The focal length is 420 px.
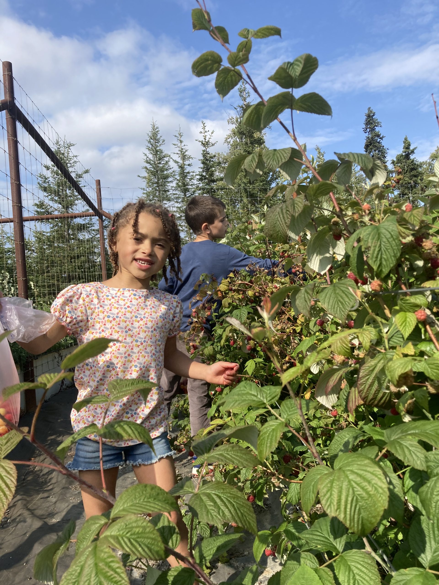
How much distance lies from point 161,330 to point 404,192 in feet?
37.5

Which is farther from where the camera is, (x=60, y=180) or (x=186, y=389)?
(x=60, y=180)

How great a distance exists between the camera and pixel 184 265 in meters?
2.83

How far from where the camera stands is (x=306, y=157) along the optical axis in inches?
37.0

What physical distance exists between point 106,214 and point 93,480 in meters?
6.37

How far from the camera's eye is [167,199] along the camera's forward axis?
22.1 metres

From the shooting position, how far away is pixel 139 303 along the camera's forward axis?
170 cm

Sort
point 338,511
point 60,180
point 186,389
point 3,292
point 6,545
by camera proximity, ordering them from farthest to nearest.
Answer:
point 60,180 → point 3,292 → point 186,389 → point 6,545 → point 338,511

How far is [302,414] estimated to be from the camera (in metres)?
0.68

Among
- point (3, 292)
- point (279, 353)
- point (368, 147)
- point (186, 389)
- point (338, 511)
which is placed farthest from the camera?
point (368, 147)

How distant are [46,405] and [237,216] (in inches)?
125

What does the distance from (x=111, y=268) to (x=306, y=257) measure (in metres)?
9.36

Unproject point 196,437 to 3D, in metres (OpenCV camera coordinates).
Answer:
(-0.10, 0.59, 1.71)

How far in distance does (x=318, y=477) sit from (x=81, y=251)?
28.7ft

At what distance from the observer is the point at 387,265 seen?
0.79m

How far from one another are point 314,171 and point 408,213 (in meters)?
0.22

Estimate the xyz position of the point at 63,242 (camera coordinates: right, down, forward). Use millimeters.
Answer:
(-3316, -1065, 8961)

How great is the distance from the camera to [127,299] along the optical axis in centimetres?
169

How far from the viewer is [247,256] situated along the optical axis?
8.70ft

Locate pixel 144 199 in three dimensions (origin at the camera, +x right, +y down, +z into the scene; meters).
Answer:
(-0.34, -0.42, 1.90)

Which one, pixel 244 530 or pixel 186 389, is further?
pixel 186 389

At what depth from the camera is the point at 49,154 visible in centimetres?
526
